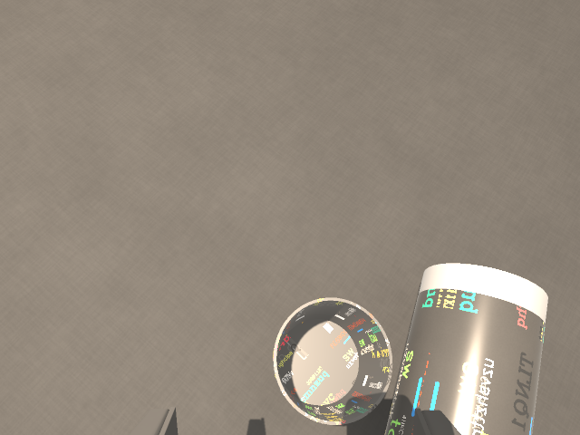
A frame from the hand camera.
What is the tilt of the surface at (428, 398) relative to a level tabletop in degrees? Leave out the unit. 52
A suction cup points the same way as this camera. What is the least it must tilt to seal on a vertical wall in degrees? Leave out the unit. 69
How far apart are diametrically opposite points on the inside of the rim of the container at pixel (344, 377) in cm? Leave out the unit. 5.6
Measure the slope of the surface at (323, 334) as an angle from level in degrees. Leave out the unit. 0
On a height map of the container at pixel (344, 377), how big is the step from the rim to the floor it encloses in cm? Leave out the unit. 4.8
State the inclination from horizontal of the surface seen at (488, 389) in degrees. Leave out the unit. 6
